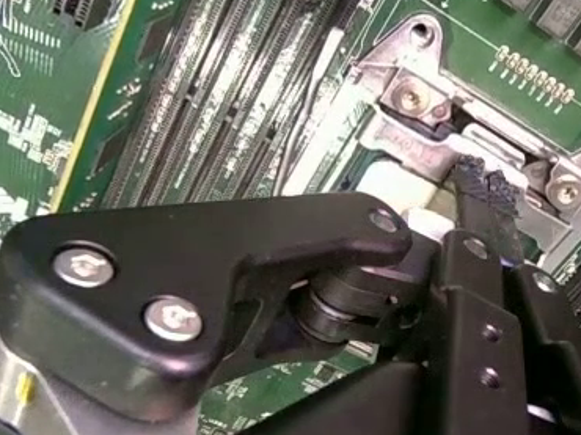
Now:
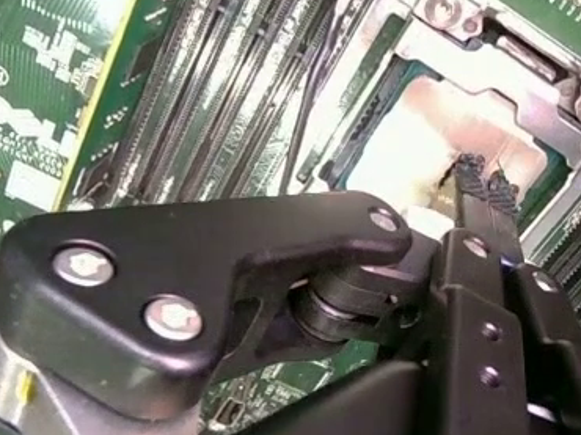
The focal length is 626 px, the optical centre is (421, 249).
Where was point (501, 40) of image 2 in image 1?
[468, 128]
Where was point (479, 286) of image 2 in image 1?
on the gripper
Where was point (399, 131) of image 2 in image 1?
hidden
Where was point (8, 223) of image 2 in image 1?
out of view
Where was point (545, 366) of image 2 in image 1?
on the gripper
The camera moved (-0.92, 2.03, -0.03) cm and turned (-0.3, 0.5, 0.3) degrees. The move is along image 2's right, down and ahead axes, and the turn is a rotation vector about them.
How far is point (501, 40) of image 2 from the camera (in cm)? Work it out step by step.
Match in image 1: (468, 128)
Lens distortion: small
With the camera's turn undone = (468, 128) rotated by (0.3, -0.5, -0.3) degrees = (462, 124)
Parallax in y = 124 - 40 = 84 px
Pixels from centre = 124 - 249 = -125 px
Depth = (focal length * move down - pixels from centre * move ahead) / parallax = (626 * 2.03 - (-125) * (-0.03)) / 84 = (1270.78 - 3.75) / 84 = 1267.03 / 84 = 15.1 cm
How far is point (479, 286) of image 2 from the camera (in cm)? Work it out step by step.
Match in image 1: it moves with the camera, so can't triangulate
Depth ≈ 10.7 cm
